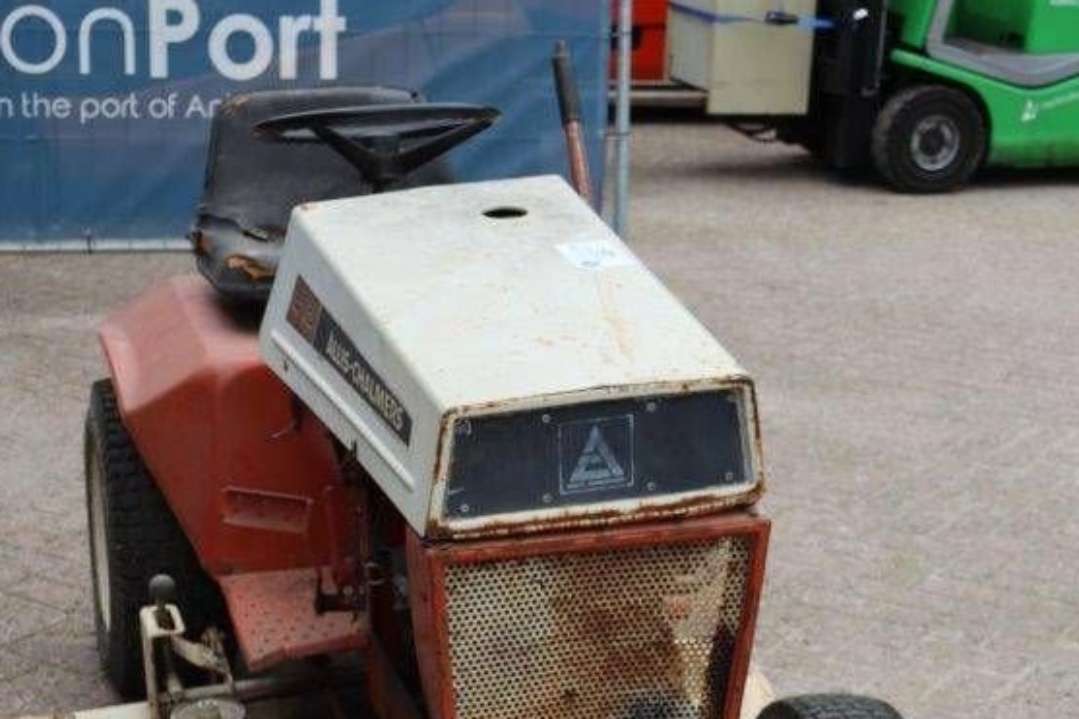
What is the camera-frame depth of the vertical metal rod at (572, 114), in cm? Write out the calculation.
Edges: (560, 43), (585, 200)
True size across the line of sight ≈ 34.5 cm
Size in pixels = √((585 - 560)² + (200 - 43)²) = 159 px
Focal length ≈ 2280 px
Depth = focal length · true size / size in pixels = 2280 · 34.5 / 159 = 494.7 cm
